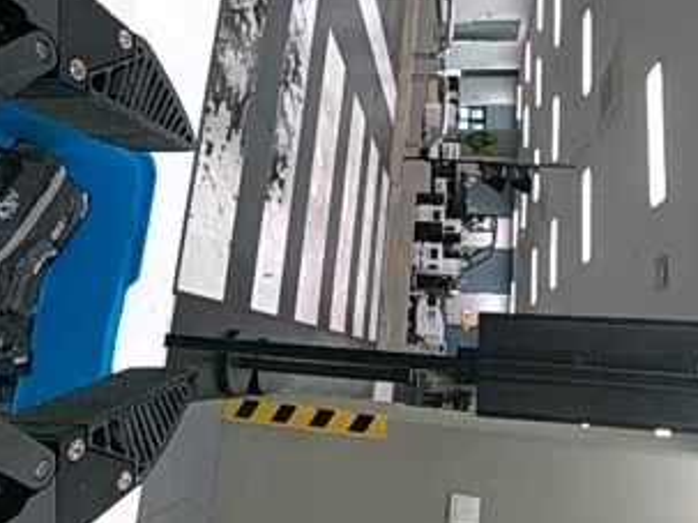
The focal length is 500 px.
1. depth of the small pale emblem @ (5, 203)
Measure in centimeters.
34.2
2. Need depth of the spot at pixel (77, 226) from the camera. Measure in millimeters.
411
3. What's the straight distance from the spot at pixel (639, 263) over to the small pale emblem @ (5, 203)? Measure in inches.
189.2
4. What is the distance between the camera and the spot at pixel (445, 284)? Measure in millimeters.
7972
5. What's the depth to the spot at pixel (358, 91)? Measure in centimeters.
486.7
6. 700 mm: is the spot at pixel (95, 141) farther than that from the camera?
No
